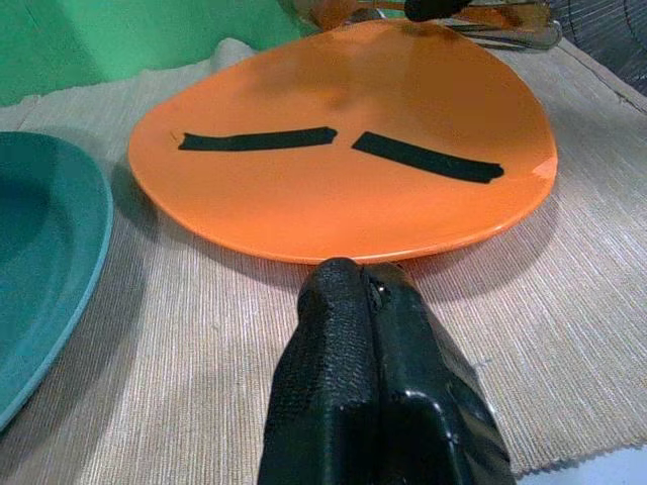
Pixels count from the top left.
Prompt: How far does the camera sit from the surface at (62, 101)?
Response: Maybe 31.5 cm.

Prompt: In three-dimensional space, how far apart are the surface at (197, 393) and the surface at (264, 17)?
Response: Estimated: 28.0 cm.

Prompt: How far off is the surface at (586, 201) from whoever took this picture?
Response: 18.4 cm from the camera.

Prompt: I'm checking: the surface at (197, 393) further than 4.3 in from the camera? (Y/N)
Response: Y

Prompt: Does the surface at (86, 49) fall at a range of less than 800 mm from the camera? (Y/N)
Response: Y

